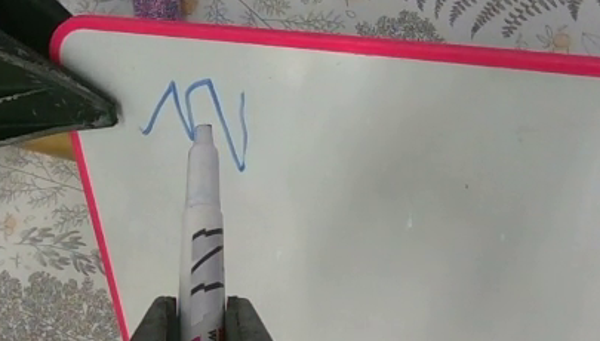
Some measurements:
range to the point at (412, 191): 11.9 inches
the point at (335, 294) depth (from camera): 13.5 inches
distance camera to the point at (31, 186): 21.9 inches
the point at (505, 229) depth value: 11.8 inches
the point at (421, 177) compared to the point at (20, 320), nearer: the point at (421, 177)
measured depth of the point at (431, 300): 12.9 inches
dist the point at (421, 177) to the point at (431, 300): 2.7 inches
